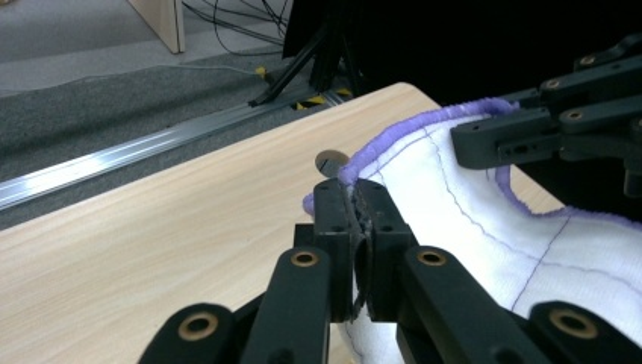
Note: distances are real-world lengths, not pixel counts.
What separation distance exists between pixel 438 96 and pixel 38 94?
1382 mm

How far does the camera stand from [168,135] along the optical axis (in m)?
1.141

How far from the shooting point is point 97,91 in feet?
3.961

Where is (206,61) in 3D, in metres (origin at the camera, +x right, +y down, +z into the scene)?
(-0.514, -0.542, 1.471)

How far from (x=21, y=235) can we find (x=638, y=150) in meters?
0.392

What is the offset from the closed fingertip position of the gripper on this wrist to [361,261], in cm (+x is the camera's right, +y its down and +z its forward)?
(0.0, 1.2, -3.1)

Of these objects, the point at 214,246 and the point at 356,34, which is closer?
the point at 214,246

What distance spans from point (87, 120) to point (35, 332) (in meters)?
1.117

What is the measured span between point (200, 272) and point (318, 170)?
17.4cm

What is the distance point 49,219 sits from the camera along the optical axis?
0.279 metres

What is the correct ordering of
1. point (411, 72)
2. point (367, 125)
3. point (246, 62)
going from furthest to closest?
point (246, 62) → point (411, 72) → point (367, 125)

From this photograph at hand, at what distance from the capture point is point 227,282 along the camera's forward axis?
0.282 m

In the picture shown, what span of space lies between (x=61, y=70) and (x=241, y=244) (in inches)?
53.98

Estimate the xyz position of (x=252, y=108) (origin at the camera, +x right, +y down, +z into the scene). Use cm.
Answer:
(-28.1, -30.0, 133.8)

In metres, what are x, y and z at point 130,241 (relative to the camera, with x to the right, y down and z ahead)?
(-0.165, 0.052, 0.284)

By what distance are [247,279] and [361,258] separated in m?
0.229

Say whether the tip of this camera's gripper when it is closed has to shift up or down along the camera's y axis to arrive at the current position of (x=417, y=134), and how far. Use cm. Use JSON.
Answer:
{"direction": "up", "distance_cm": 2.8}

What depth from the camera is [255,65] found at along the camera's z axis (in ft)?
5.030

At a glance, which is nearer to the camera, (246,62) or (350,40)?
(350,40)

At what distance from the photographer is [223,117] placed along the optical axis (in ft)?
4.143

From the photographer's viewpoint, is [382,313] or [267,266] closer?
[382,313]

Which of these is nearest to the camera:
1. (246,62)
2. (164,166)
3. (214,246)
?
(214,246)

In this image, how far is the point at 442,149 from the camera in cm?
15.0

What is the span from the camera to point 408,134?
0.450 ft

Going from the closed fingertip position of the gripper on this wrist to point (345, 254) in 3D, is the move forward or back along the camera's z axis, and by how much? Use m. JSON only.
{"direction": "back", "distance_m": 0.036}

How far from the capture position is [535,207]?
0.440m

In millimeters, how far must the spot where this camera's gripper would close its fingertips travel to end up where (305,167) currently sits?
276
